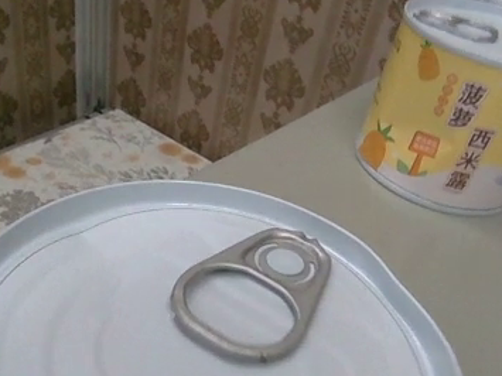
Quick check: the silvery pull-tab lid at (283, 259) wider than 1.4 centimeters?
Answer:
yes
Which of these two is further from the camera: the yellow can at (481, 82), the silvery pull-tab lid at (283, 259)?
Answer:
the yellow can
